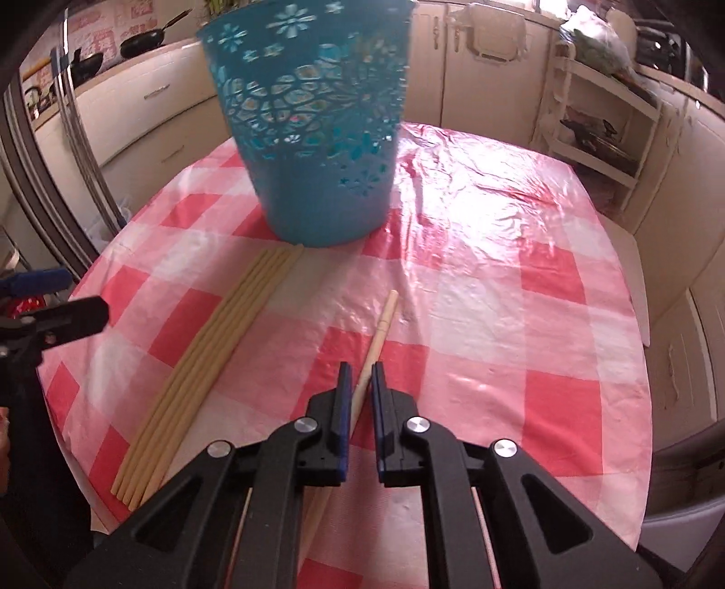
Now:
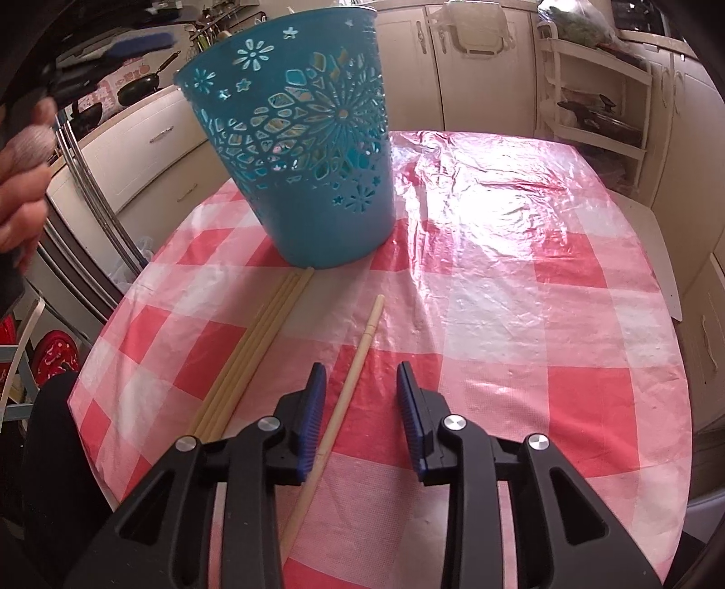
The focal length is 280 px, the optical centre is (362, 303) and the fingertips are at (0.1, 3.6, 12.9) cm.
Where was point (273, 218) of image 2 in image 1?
[272, 190]
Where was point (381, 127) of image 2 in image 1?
[398, 116]
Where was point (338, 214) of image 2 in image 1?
[340, 195]
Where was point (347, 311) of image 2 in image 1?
[336, 293]
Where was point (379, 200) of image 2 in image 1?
[381, 188]
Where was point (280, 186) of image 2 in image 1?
[288, 159]
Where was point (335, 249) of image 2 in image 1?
[328, 229]
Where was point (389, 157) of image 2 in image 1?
[397, 147]
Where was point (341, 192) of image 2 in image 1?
[348, 174]
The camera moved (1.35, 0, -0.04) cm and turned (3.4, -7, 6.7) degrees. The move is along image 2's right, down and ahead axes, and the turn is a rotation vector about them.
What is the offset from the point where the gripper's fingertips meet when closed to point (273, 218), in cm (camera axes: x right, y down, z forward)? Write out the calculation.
Match in image 1: (272, 190)
Lens distortion: too large to triangulate
Depth by eye ≈ 16.1 cm
Right of the camera ≈ -5.5 cm
Down from the camera ≈ -5.3 cm
From the fingertips = (right, down, depth) - fingertips = (-5.5, -5.3, 16.1) - (0.1, 3.6, 12.9) = (-5.6, -8.9, 3.2) cm
If I closed now, would that point be between the fingertips? no
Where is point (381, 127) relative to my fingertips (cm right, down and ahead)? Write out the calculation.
Match in image 1: (398, 116)
Lens distortion: large, but it mostly cancels out here
Corrected for the turn = (398, 116) rotated by (-3.4, 7, -6.7) degrees = (410, 131)
Shift in x = 410 - 381 = 29 px
Pixels from centre = 410 - 362 = 48 px
Depth = (focal length * move right - pixels from centre * move ahead) / shift = (280 * 1.35 - 48 * (-0.04)) / 29 = (378 - (-1.92)) / 29 = 379.92 / 29 = 13.1 cm
Right of the camera ≈ 1.1 cm
Down from the camera ≈ -9.7 cm
From the fingertips = (right, down, depth) - fingertips = (1.1, -9.7, 13.1) - (0.1, 3.6, 12.9) = (1.0, -13.3, 0.2) cm
If I closed now, would that point be between the fingertips? no
